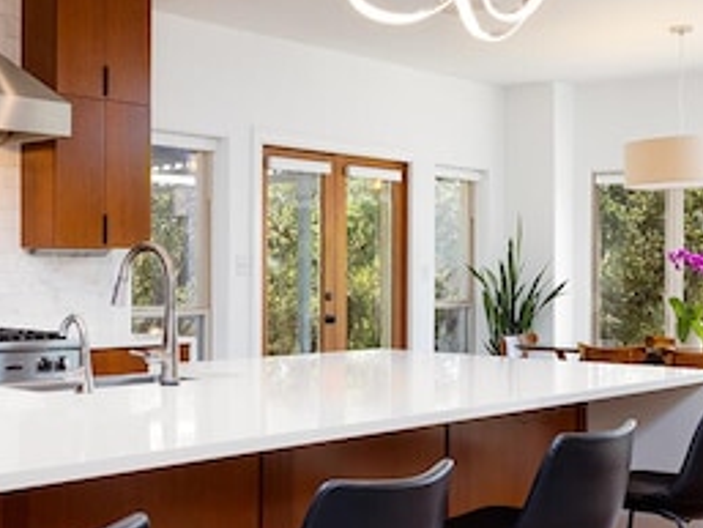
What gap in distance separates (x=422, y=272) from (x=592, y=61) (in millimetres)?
1788

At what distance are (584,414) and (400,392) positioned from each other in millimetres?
1279

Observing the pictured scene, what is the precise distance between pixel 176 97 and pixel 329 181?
144cm

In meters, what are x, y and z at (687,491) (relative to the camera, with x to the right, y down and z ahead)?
(0.88, 0.60, 3.10)

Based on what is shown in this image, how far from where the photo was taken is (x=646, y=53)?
292 inches

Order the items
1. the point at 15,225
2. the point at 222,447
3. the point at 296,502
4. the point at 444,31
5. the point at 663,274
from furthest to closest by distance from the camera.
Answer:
1. the point at 663,274
2. the point at 444,31
3. the point at 15,225
4. the point at 296,502
5. the point at 222,447

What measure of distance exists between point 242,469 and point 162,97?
3.83m

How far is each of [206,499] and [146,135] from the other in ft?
11.1

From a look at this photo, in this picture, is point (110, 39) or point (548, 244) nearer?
point (110, 39)

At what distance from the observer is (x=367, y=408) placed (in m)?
2.45

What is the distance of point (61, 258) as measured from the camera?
557 cm

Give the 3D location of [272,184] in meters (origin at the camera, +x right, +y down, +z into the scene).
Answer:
(-0.49, -0.49, 6.88)

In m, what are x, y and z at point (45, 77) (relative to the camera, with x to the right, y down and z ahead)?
(-1.46, -0.89, 5.22)

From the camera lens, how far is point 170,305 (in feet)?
10.2

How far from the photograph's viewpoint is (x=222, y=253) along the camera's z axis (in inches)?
252

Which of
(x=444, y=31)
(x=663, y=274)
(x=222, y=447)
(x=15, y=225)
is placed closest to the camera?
(x=222, y=447)

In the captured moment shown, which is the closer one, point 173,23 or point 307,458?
point 307,458

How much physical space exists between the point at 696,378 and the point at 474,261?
16.3 feet

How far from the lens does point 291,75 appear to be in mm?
6882

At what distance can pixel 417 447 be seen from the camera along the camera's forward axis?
318cm

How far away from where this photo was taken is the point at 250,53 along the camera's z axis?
6.61 meters

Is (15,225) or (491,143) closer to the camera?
(15,225)

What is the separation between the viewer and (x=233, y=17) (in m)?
6.21
